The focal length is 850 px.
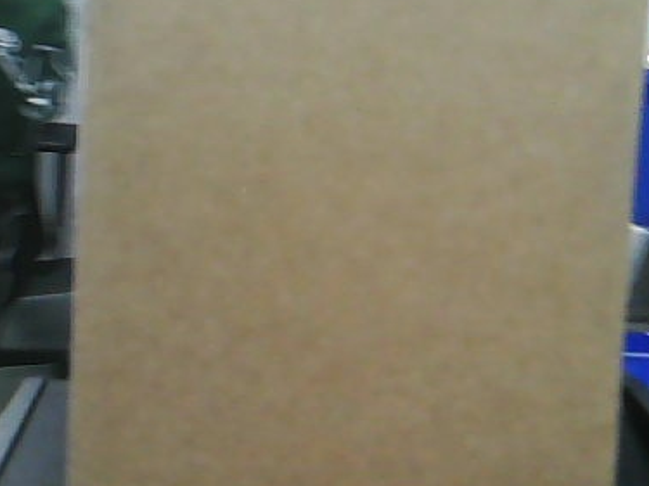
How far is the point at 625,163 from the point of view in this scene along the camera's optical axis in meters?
0.077

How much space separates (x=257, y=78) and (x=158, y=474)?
1.41 inches

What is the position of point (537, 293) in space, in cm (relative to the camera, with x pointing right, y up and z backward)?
(1.9, -0.4, -7.7)

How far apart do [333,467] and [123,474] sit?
18mm

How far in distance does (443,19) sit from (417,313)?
0.085ft

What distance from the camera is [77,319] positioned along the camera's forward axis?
0.075m

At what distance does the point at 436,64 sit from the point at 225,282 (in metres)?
0.027

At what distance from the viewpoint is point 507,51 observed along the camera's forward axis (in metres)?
0.075

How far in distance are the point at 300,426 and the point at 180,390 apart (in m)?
0.011

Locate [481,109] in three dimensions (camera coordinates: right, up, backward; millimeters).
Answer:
(14, 12, -75)

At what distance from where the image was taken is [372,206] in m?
0.075

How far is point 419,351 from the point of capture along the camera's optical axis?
0.076 meters

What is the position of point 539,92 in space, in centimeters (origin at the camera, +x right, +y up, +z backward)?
(1.9, 1.3, -7.5)

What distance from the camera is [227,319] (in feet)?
0.247

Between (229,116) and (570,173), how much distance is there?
31mm

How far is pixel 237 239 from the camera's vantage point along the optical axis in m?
0.075

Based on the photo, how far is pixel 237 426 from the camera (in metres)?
0.076

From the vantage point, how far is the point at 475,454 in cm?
7.7
